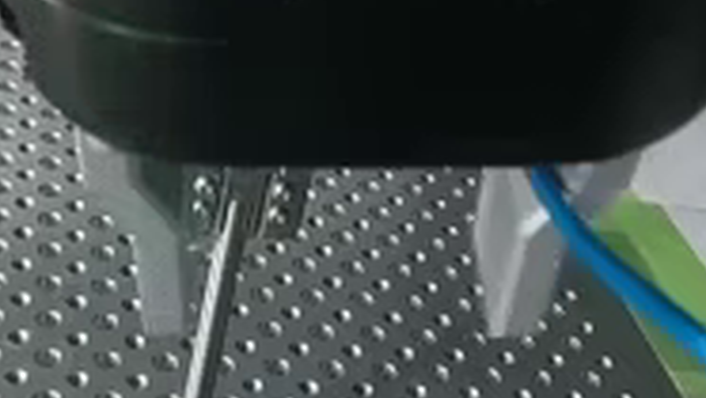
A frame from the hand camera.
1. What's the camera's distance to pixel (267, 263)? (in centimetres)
Its depth is about 45.2 centimetres.
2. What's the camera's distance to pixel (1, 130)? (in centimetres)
Its depth is about 48.9 centimetres.
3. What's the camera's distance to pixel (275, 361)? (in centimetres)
Its depth is about 40.6 centimetres.
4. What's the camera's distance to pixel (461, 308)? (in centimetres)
Its depth is about 45.9 centimetres.
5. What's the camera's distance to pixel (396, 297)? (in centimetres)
Its depth is about 45.2 centimetres.
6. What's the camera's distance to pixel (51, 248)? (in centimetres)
Its depth is about 43.1 centimetres.
